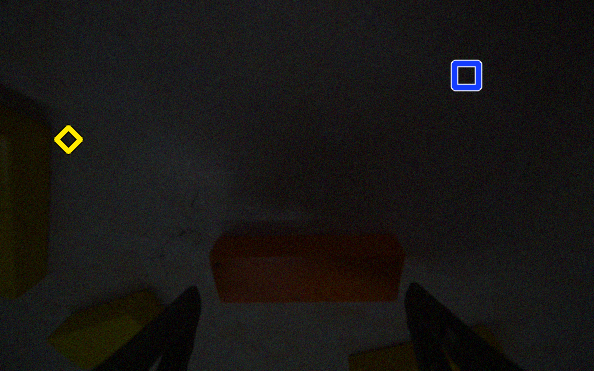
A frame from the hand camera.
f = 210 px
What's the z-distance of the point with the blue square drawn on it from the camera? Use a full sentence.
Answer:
From where the picture was taken, the point with the blue square drawn on it is about 0.08 meters away.
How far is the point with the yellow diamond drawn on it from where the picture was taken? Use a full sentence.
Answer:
Looking through the camera, the point with the yellow diamond drawn on it is about 0.09 meters away.
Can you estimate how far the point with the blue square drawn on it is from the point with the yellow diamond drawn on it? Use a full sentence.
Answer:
From the point with the yellow diamond drawn on it to the point with the blue square drawn on it it is 0.16 meters.
